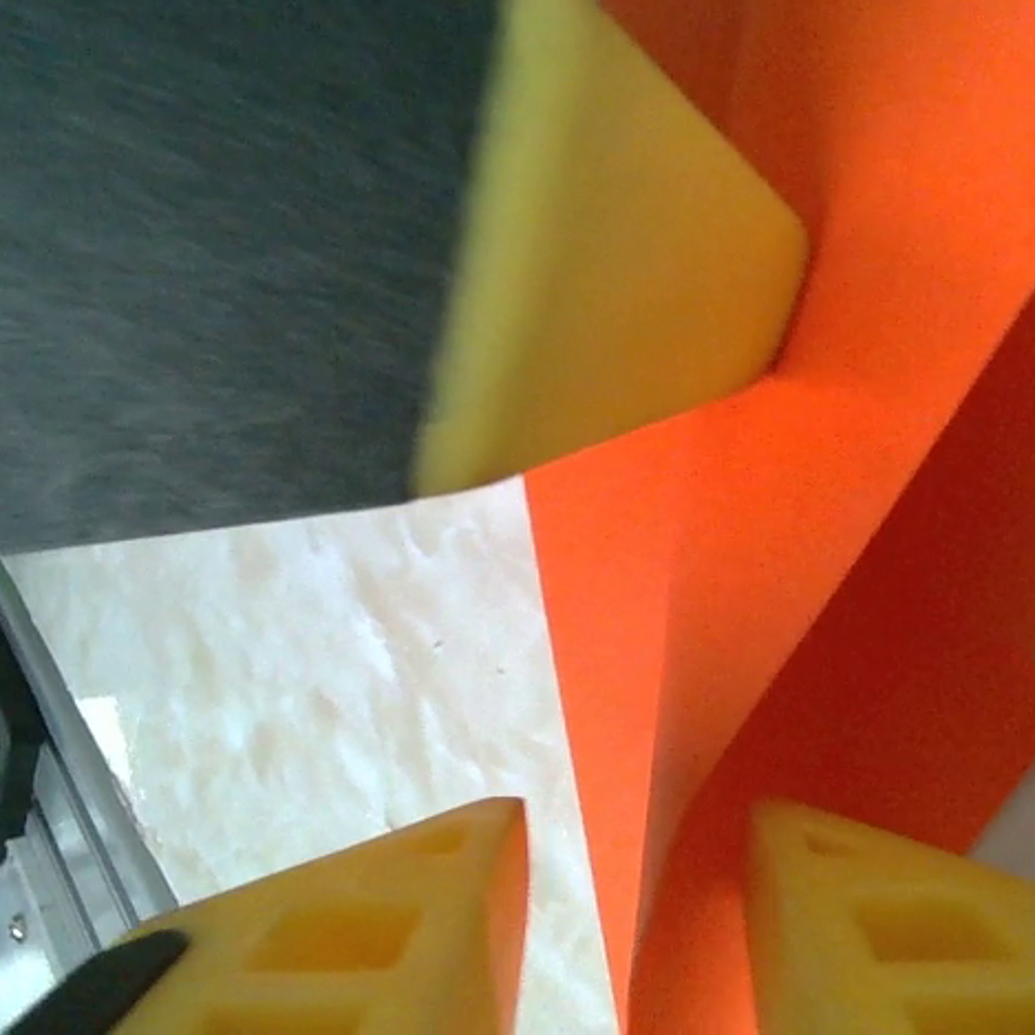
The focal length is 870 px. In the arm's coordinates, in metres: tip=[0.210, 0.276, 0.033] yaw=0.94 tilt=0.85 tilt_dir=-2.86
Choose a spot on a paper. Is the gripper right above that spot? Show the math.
Paper: pixel (897, 307)
Where the gripper would land: (689, 821)
Gap right in the picture: about 0.028 m
Gap up in the picture: about 0.054 m
Picture right, in the arm's axes = (cos(yaw), sin(yaw)) = (cos(0.94), sin(0.94)) = (0.590, 0.808)
Picture up, in the arm's axes = (-sin(yaw), cos(yaw)) = (-0.808, 0.590)
Move = gap right * picture right + gap up * picture up = 0.028 * (0.590, 0.808) + 0.054 * (-0.808, 0.590) = (-0.027, 0.054) m
New position = tip + move = (0.210, 0.276) + (-0.027, 0.054) = (0.183, 0.330) m
Distance to move = sqrt((-0.027)^2 + 0.054^2) = 0.060 m
Lined up (within 0.02 m)? 0.060 >= 0.02, so no
